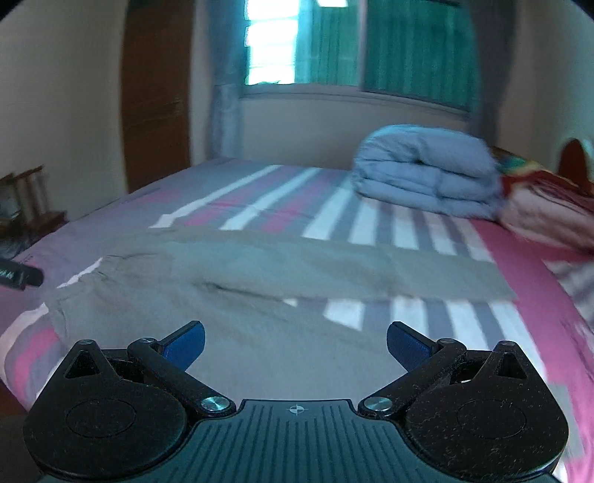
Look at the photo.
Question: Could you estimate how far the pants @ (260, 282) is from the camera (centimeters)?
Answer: I'd say 46.0 centimeters.

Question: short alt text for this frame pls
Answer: Gripper over grey garment on striped bedding

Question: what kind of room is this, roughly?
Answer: It looks like a bedroom, seen from over a bed.

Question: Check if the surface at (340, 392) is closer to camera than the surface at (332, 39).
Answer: Yes.

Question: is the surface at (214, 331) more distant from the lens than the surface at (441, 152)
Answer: No.

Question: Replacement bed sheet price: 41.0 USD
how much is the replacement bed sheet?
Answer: The replacement bed sheet costs 41.0 USD.

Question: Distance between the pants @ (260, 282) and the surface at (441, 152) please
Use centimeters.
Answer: Close to 75.5 centimeters.

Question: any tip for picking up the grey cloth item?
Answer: Pinch an edge and lift slowly

